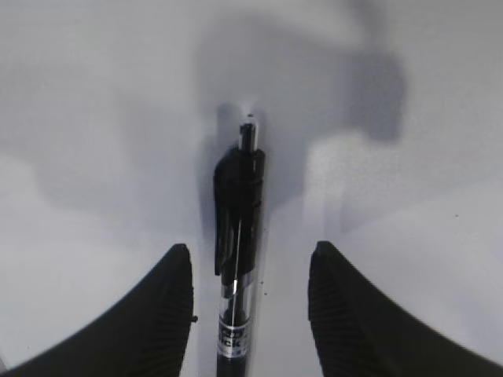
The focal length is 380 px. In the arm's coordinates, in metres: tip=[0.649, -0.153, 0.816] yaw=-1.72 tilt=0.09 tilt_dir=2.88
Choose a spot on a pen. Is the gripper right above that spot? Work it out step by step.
Pen: at (237, 236)
Going straight down, the gripper lands at: (248, 239)
Error right in the picture: about -0.004 m
Error up in the picture: about 0.000 m
Picture right, in the arm's axes = (cos(yaw), sin(yaw)) = (cos(-1.72), sin(-1.72)) = (-0.149, -0.989)
Picture up, in the arm's axes = (-sin(yaw), cos(yaw)) = (0.989, -0.149)
Move = error right * picture right + error up * picture up = -0.004 * (-0.149, -0.989) + 0.000 * (0.989, -0.149) = (0.001, 0.004) m
New position = tip + move = (0.649, -0.153) + (0.001, 0.004) = (0.650, -0.149) m
Length of the move = sqrt(0.001^2 + 0.004^2) = 0.004 m
Lined up (within 0.02 m)? 0.004 < 0.02, so yes
